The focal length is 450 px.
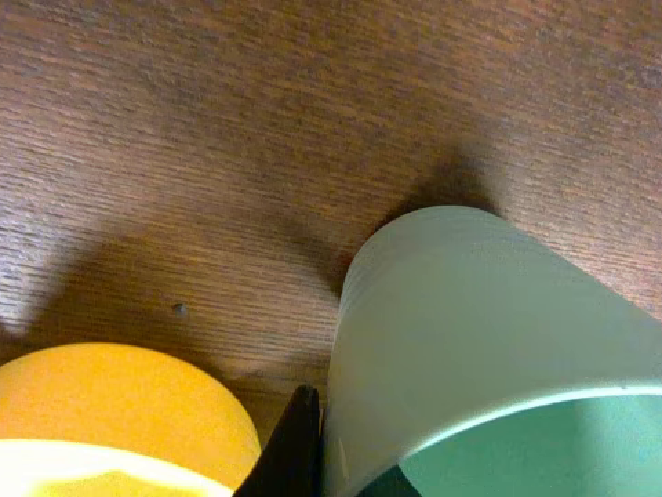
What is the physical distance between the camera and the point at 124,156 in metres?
0.12

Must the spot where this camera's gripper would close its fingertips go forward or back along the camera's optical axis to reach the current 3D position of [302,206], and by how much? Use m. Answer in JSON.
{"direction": "forward", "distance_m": 0.031}

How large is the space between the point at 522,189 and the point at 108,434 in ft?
0.41

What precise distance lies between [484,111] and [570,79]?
0.075 feet

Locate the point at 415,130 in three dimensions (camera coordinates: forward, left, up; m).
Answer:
(0.118, -0.022, 0.031)

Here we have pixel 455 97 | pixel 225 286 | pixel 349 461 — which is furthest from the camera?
pixel 225 286

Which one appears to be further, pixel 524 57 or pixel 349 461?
pixel 524 57

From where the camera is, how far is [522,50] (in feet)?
0.36

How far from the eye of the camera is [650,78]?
11.6cm

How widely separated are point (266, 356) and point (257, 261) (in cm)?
3.8

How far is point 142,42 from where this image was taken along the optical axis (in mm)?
102

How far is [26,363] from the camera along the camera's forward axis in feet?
0.40

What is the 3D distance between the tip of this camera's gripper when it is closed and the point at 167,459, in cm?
4.2

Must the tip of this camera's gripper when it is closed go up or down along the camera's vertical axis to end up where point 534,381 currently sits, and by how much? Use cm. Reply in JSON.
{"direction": "up", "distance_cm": 1.6}

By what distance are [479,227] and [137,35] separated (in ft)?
0.31

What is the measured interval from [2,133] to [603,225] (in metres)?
0.17

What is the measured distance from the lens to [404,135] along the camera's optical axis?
0.387ft

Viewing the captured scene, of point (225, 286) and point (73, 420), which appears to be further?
point (225, 286)

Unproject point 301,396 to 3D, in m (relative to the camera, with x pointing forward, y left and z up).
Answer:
(0.086, 0.006, -0.028)

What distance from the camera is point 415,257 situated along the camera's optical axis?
104mm

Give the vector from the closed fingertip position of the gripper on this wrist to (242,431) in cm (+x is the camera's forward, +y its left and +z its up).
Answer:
(4.7, 2.7, -2.4)

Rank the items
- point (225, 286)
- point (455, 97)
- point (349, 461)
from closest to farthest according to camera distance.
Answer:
point (349, 461) → point (455, 97) → point (225, 286)

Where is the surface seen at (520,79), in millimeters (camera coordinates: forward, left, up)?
(113, -48, 43)

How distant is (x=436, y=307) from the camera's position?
8.2 cm

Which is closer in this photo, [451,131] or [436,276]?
[436,276]

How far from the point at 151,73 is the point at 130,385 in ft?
0.27

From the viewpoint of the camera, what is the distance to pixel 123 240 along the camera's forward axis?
0.13m
